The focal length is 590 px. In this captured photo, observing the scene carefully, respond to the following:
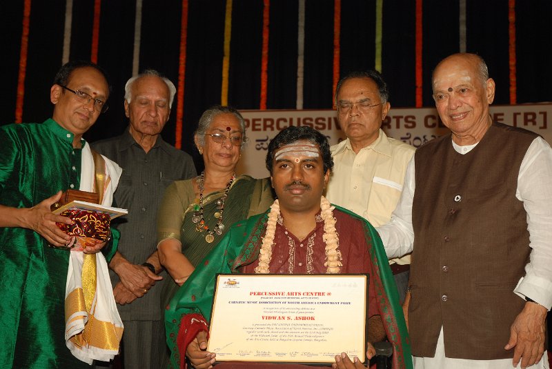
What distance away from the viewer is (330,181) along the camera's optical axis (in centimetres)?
380

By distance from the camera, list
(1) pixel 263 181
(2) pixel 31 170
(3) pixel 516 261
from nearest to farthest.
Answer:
(3) pixel 516 261 → (2) pixel 31 170 → (1) pixel 263 181

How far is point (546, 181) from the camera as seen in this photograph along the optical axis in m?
2.60

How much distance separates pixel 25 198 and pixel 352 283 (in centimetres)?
175

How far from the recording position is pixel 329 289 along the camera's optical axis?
2.47 metres

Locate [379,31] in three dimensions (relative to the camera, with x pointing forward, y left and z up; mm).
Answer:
(7328, -1283, 1893)

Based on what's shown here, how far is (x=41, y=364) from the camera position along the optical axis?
2.91 metres

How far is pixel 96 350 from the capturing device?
3.06 metres

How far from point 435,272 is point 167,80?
243cm

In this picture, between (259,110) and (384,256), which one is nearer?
(384,256)

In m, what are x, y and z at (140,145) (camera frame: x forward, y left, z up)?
(4.10, 0.94, 0.27)

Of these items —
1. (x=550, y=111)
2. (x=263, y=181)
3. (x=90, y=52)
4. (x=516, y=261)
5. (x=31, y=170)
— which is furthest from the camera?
(x=90, y=52)

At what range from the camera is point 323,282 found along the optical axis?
249cm

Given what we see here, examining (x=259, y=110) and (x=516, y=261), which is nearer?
(x=516, y=261)

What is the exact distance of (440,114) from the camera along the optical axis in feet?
9.89

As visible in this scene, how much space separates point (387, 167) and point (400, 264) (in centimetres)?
60

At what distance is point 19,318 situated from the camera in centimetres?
291

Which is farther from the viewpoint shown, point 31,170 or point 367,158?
point 367,158

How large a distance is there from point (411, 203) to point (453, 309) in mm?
651

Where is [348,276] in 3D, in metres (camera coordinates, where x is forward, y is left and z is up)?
(2.48, -0.30, -0.38)

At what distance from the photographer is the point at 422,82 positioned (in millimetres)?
7125

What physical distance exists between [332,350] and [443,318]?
0.63 m

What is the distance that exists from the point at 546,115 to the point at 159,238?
4926 mm
